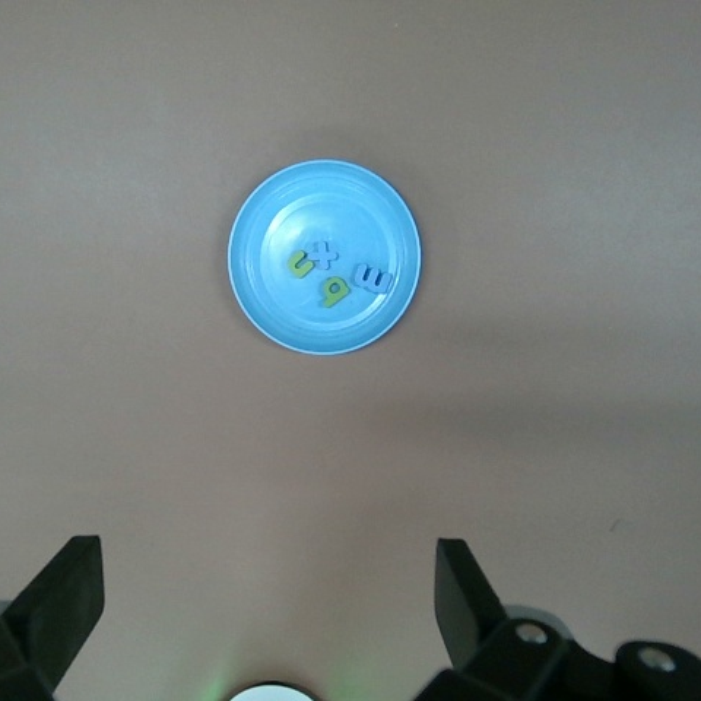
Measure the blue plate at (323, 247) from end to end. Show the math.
Physical size ~ 19.9 cm
Opposite edges: (324, 161), (324, 354)
Apparent size = 354 - 161 = 193 px
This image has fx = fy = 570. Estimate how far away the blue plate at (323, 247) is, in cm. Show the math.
Distance from the camera = focal length * physical size / apparent size = 570 * 19.9 / 193 = 58.8 cm
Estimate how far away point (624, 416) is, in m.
0.632
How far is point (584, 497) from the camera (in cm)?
65.1
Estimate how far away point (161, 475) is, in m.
0.663
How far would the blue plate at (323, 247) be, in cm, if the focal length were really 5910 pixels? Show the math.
Distance from the camera = focal length * physical size / apparent size = 5910 * 19.9 / 193 = 609.4 cm
